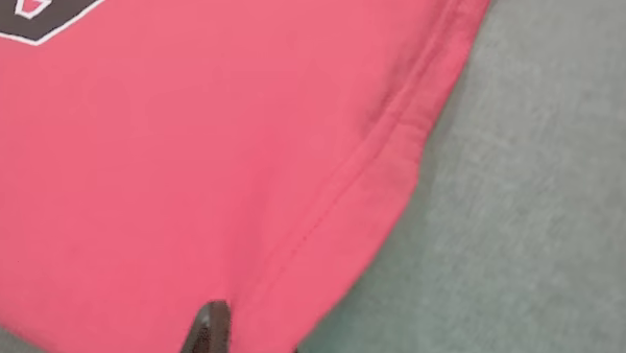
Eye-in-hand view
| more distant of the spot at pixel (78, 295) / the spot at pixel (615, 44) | The spot at pixel (615, 44). |
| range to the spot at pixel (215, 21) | 0.211 m. |
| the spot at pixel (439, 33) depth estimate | 0.220 m. |
